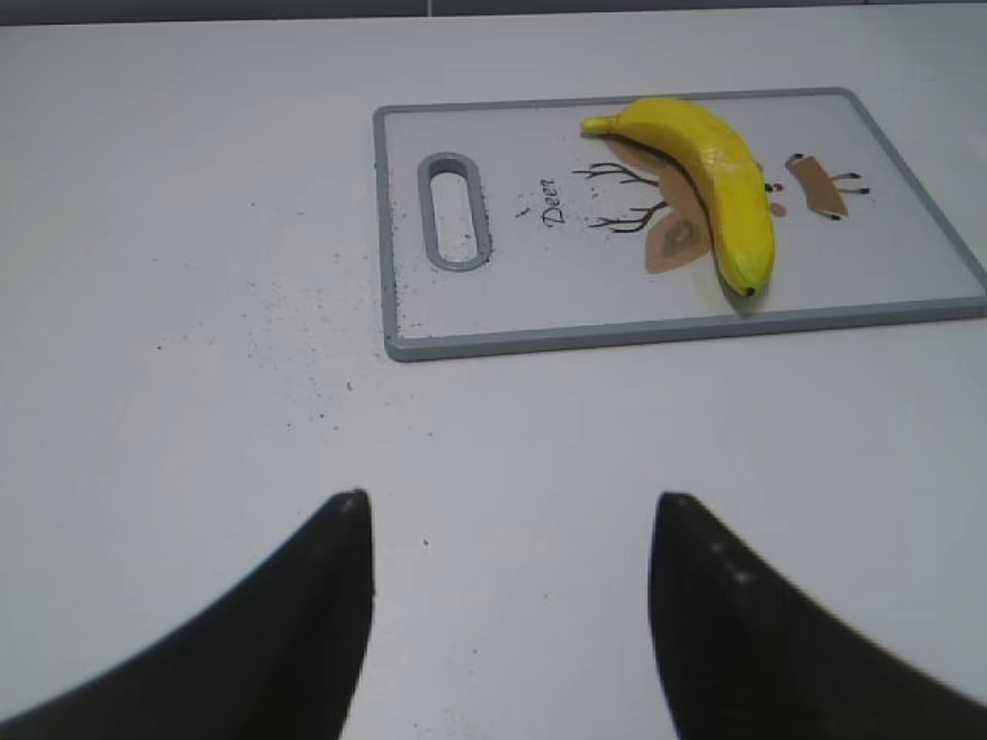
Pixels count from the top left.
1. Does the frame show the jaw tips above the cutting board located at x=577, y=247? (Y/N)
N
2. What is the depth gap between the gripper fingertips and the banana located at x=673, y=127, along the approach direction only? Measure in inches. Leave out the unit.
16.5
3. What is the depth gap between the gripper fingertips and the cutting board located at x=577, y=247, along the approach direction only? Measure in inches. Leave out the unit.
14.2
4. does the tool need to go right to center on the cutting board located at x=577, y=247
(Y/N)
Y
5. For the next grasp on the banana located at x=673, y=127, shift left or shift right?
right
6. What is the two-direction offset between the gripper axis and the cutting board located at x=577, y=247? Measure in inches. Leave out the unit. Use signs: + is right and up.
[1.8, -1.3]
